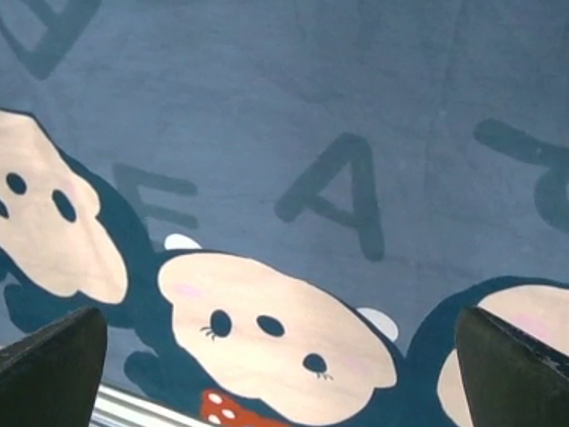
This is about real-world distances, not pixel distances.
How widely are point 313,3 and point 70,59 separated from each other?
0.381 ft

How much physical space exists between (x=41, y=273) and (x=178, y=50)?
0.21 metres

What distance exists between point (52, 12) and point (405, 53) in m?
0.14

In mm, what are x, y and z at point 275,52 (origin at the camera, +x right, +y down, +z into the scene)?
(-3, -57, 211)

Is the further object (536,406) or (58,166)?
(58,166)

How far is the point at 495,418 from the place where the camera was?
119 mm

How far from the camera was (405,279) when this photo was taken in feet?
0.82

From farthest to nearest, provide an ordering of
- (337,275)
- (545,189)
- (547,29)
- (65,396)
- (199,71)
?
(337,275), (199,71), (545,189), (547,29), (65,396)

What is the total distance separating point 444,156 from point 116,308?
0.777ft

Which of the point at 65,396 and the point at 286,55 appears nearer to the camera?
the point at 65,396

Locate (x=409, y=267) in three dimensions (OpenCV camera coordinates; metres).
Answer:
(0.052, 0.023, 0.246)

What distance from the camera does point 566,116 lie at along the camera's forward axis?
0.18 m

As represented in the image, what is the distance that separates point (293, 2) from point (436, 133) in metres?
0.07

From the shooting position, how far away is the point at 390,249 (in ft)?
0.80

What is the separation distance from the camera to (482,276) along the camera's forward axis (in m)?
0.23

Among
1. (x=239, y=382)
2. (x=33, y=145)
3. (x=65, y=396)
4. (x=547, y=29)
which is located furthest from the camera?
(x=239, y=382)

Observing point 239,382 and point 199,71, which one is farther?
point 239,382

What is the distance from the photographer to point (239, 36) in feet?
0.70

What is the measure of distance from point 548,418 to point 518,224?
0.13 meters

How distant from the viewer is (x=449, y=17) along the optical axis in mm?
179

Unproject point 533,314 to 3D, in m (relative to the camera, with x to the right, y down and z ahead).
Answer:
(0.100, 0.041, 0.233)

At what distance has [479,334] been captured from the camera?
0.13 m

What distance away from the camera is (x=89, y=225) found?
0.32 metres
